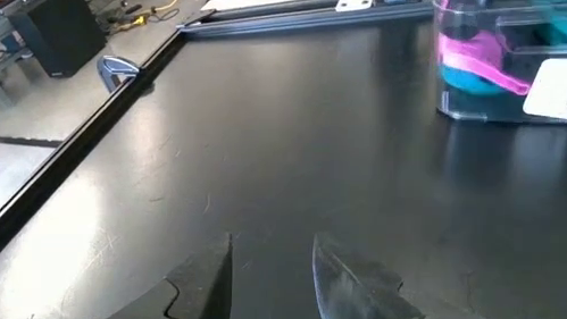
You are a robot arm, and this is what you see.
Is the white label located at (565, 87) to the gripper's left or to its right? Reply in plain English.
Confirmed: right.

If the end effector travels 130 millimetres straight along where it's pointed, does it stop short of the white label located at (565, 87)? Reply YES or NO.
YES

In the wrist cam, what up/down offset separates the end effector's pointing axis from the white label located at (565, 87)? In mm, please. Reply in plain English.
Around 31 millimetres up, I think.

